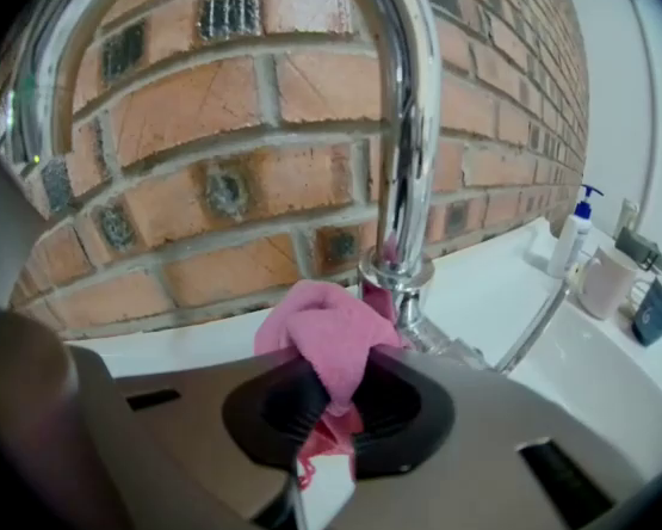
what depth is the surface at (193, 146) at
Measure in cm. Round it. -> 8 cm.
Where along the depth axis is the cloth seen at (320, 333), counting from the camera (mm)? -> 87 mm.
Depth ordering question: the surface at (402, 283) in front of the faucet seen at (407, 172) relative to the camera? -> No.
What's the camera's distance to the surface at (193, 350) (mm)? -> 142 mm.
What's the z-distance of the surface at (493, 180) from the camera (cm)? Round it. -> 17 cm.
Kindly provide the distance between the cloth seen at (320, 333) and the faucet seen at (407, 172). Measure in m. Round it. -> 0.08 m.
